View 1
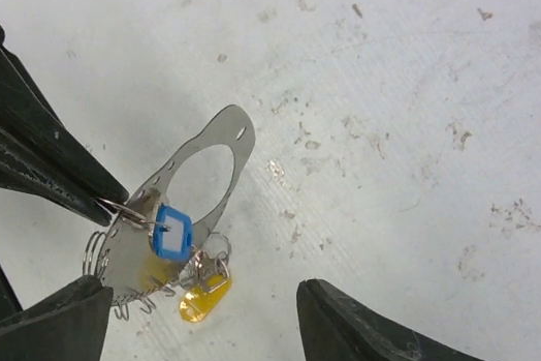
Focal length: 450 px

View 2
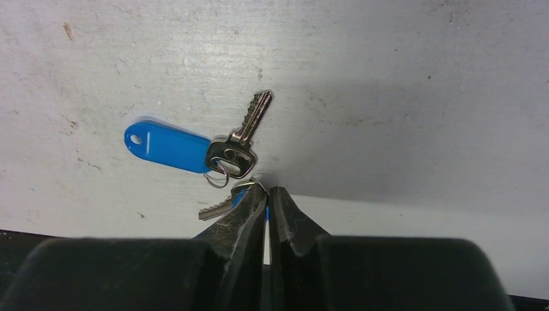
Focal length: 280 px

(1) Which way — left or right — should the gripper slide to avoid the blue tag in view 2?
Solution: right
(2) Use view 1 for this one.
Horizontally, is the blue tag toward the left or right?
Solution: left
